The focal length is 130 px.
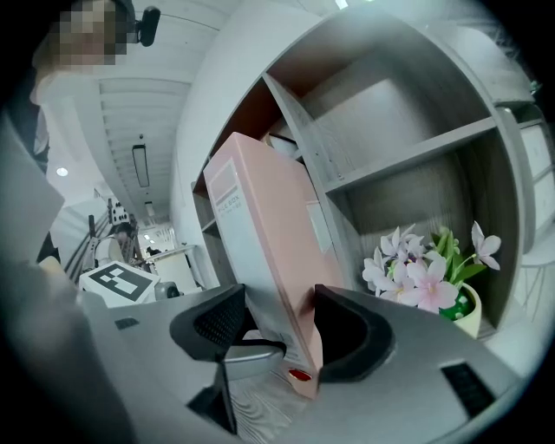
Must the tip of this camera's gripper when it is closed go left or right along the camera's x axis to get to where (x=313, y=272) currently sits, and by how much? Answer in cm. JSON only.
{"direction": "right", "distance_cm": 3.8}

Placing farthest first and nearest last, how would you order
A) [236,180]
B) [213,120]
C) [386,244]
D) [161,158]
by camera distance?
1. [161,158]
2. [213,120]
3. [386,244]
4. [236,180]

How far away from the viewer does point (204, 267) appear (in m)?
1.389

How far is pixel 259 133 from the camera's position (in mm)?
372

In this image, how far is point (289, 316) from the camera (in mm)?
80

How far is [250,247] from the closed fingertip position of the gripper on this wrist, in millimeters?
35

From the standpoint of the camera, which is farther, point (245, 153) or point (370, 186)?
point (370, 186)

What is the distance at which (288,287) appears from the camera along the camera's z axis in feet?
0.304

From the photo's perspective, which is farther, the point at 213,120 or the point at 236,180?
the point at 213,120

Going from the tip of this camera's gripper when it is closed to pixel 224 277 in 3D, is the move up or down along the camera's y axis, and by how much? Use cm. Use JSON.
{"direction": "down", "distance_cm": 22.7}

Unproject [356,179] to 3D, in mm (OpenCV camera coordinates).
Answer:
(96, -51, 142)

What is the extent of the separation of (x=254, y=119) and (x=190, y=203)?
1.266 meters

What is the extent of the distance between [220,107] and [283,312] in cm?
86.4

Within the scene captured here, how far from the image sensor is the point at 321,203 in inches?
6.79

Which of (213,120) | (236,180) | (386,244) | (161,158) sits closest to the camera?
(236,180)

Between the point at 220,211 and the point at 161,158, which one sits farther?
the point at 161,158

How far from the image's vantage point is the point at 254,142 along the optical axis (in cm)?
10.5

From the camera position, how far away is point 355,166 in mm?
238

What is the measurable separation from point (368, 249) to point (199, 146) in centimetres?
115.3

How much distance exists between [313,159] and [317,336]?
214 mm

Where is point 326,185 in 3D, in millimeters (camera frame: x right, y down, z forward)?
(65, -49, 166)

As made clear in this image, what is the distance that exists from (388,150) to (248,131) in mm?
369

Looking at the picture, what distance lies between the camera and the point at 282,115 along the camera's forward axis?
320mm

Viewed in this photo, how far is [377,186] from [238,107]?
1.175 feet

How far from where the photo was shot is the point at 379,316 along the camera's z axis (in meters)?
0.040

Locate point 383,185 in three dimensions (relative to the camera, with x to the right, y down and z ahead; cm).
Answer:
(20.5, -7.1, 20.8)

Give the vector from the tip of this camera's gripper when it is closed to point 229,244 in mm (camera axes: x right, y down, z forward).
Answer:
(-36, -33, 6)
